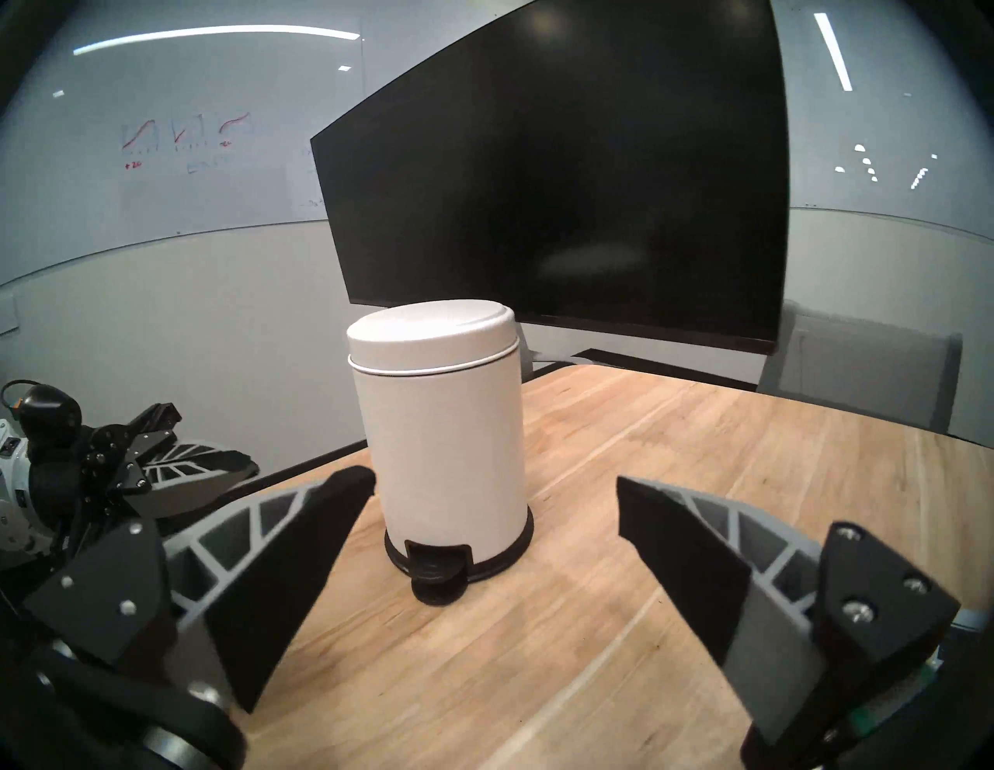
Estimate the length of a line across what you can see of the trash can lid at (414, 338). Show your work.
Physical size ≈ 14.9 cm
Endpoints: (349, 345), (516, 329)
Apparent size = √((516 − 349)² + (345 − 329)²) = 168 px
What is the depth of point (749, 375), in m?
2.386
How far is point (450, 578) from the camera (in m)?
0.350
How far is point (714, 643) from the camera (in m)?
0.069
